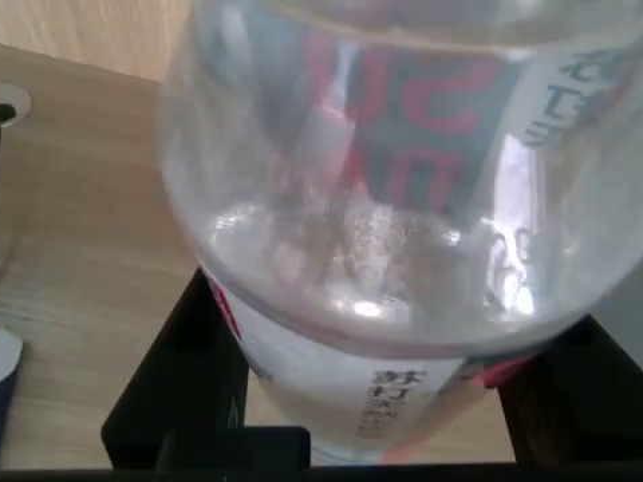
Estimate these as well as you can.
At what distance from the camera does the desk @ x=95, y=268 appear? approximately 380 mm
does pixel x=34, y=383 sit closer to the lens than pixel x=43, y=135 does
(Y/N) Y
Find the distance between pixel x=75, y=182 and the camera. approximately 411 mm
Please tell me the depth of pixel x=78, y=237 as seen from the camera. approximately 388 mm
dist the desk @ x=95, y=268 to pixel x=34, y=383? approximately 102 mm
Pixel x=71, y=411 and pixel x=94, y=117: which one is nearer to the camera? pixel x=71, y=411
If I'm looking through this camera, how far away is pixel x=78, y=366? approximately 339 mm
